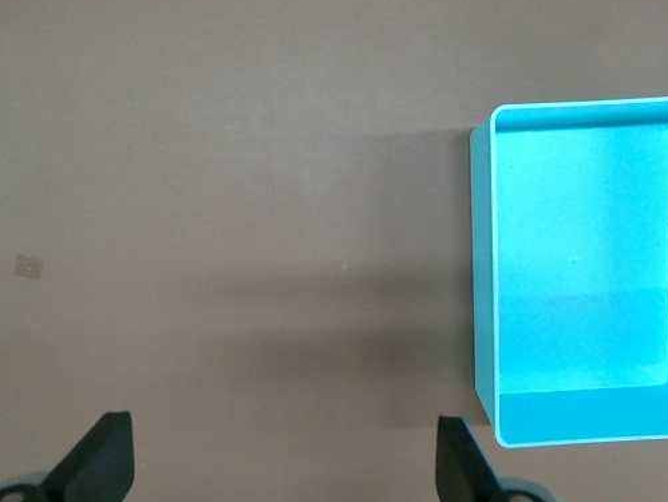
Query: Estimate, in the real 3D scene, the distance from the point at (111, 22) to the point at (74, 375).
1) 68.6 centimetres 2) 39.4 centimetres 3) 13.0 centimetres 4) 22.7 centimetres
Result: 2)
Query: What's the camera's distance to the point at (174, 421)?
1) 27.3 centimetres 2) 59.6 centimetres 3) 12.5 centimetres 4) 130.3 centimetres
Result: 2)
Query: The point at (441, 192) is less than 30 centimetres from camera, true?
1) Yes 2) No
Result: 2)
